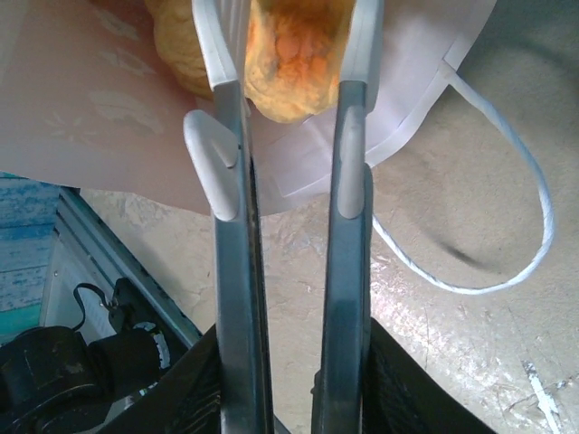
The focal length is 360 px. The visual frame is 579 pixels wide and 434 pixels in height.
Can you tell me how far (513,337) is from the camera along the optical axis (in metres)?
0.185

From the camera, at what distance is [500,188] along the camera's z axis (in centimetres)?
18.5

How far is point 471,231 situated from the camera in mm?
195

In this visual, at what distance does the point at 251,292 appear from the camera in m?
0.074

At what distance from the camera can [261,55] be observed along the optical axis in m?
0.140

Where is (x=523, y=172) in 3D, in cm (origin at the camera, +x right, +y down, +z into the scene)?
(11.9, -2.2, 17.9)

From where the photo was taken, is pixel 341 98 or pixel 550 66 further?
pixel 550 66

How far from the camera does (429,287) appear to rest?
0.690 feet

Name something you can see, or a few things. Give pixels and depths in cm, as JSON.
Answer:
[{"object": "table", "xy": [434, 316], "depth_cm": 20.9}]

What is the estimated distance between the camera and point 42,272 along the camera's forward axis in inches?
23.23

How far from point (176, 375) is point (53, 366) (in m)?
0.293

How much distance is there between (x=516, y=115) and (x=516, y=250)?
0.227 ft

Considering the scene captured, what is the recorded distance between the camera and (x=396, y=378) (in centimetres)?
6.2

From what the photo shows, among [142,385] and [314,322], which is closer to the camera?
[314,322]

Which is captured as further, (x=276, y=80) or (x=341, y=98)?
(x=276, y=80)

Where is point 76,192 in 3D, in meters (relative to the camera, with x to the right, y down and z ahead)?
(-0.312, -0.033, 0.514)

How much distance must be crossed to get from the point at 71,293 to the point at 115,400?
0.933 ft

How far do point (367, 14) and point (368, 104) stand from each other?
0.023m
